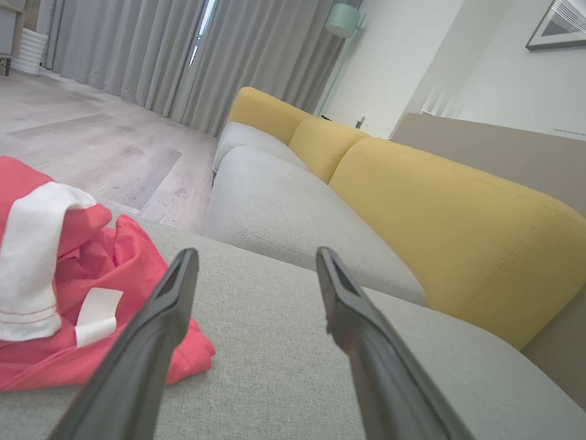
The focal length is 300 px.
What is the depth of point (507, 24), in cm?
155.3
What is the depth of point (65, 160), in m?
1.359
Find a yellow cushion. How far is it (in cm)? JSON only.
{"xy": [497, 248], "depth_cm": 70.2}
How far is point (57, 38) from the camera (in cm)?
295.9
